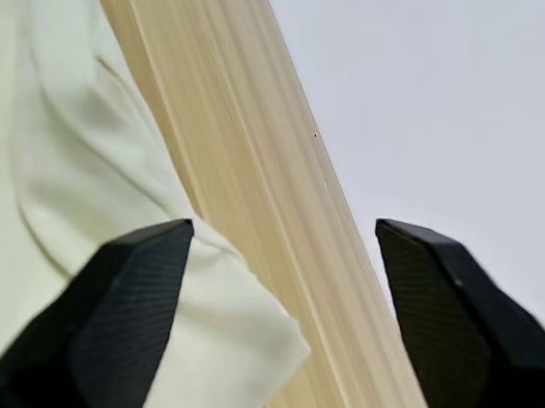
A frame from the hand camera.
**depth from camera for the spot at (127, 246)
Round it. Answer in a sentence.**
The camera is separated from the spot at (127, 246) by 7 centimeters.

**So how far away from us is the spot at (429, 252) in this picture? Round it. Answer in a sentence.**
The spot at (429, 252) lies at roughly 7 centimeters from the camera.

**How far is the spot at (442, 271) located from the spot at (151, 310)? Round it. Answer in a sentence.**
The 3D distance between the spot at (442, 271) and the spot at (151, 310) comes to 6 centimeters.

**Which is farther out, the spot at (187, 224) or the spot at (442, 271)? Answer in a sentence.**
Looking at the spot at (187, 224) and the spot at (442, 271), the one further back is the spot at (187, 224).

